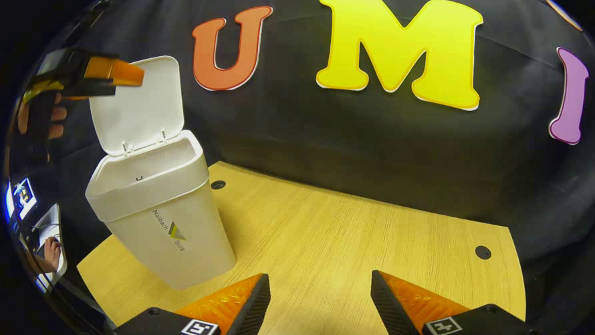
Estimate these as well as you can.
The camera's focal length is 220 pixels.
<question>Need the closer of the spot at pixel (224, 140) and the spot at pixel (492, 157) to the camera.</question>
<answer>spot at pixel (492, 157)</answer>
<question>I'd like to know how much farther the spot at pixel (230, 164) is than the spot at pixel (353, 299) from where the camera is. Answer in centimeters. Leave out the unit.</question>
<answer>47.7</answer>
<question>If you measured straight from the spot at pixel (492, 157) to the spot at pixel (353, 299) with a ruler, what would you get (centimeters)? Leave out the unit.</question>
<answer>47.2</answer>
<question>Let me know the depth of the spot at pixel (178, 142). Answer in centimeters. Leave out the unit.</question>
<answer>40.7</answer>
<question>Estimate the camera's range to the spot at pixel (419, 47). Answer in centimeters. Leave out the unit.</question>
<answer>32.3</answer>
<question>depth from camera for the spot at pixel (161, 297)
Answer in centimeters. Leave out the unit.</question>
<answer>31.2</answer>
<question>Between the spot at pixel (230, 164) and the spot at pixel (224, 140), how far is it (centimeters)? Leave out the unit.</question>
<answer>12.5</answer>
